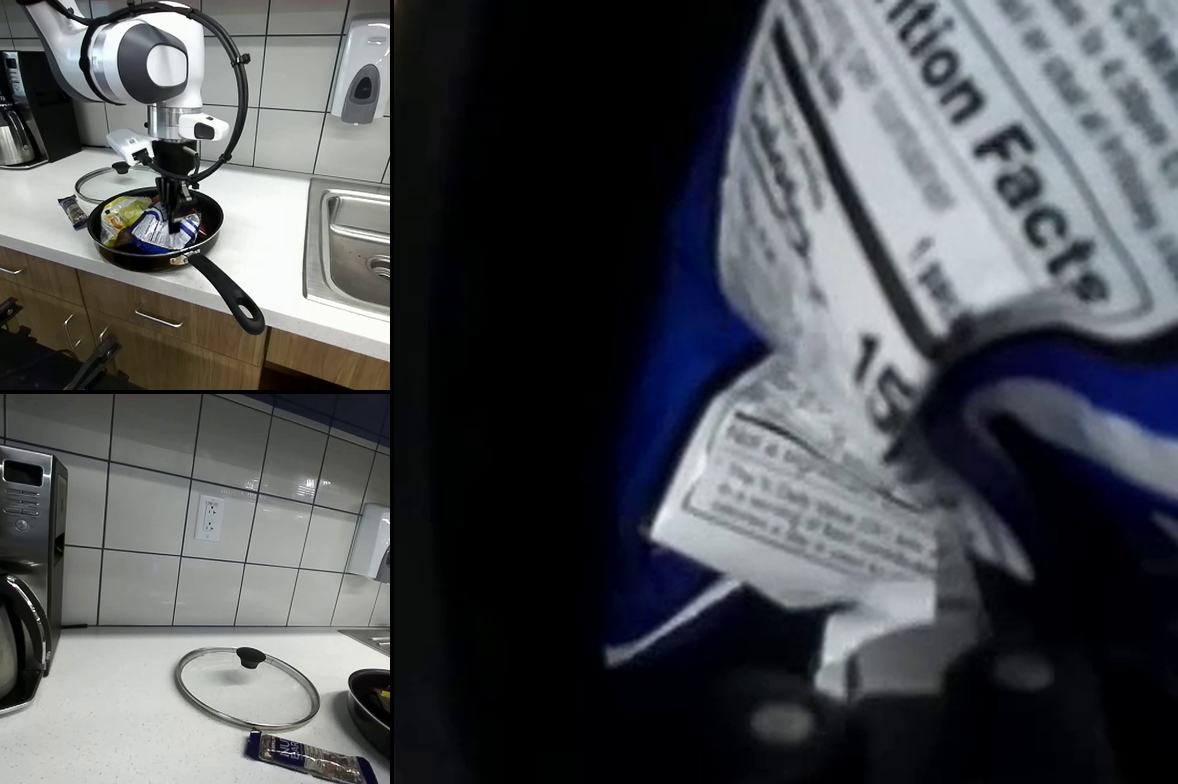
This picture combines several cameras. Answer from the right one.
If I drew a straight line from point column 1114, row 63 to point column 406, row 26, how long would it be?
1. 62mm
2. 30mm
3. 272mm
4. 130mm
1. 62mm
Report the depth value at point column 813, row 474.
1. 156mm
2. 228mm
1. 156mm
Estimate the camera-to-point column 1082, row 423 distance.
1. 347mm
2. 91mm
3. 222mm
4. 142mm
4. 142mm
